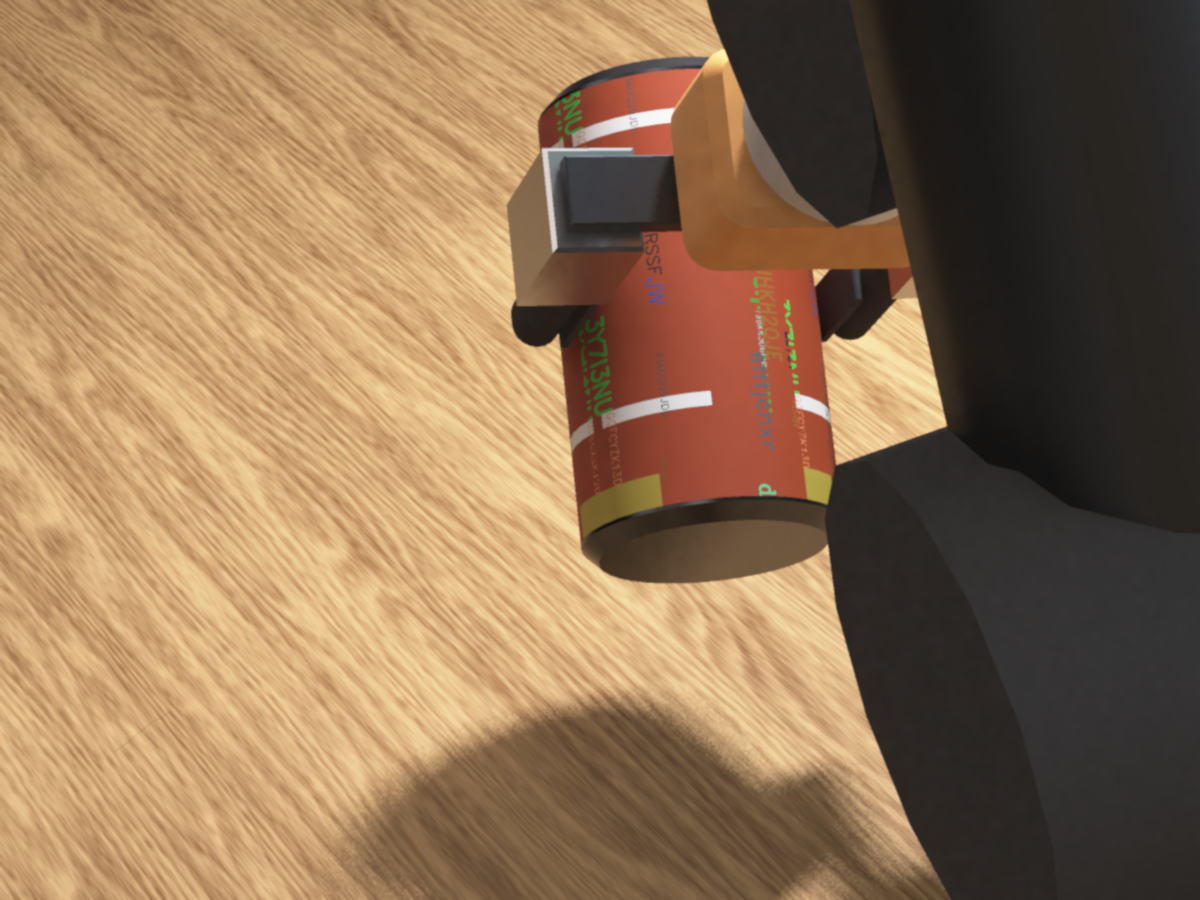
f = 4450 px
Query: What depth would a depth sensor at the camera report for the can near <690, 382> (cm)?
Result: around 109.5 cm
Query: Measure how far the can near <690, 382> and the point at <541, 165> are from each other. (in cm)
Result: around 8.3 cm
Query: Which is the far one, the point at <757, 223> or the point at <1036, 54>?
Result: the point at <757, 223>
Query: From this vantage point, how far off is the point at <369, 338> (cm)?
Result: around 145.6 cm
